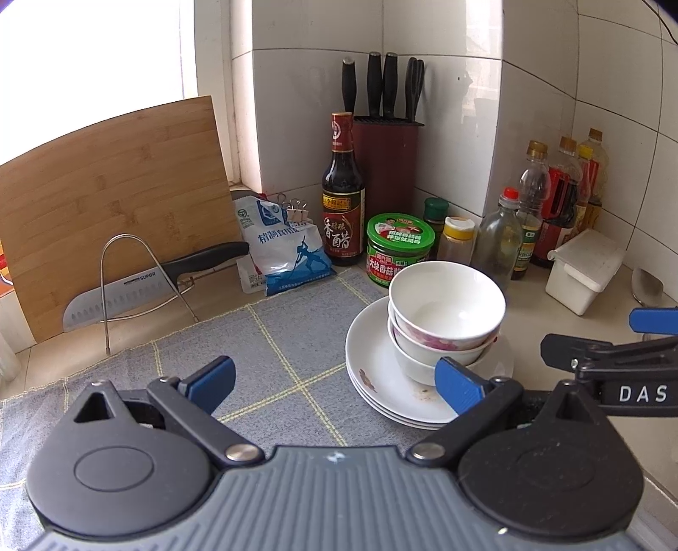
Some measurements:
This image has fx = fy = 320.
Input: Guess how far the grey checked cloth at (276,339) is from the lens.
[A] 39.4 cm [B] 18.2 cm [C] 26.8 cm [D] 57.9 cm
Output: [A]
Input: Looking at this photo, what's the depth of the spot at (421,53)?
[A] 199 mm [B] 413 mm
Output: [B]
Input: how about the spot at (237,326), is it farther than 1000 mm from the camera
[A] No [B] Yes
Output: [A]
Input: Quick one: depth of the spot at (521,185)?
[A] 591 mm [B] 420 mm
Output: [B]
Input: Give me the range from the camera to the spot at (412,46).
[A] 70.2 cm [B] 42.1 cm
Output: [B]
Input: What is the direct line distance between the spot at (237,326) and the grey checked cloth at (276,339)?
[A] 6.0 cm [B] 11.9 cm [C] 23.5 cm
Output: [A]
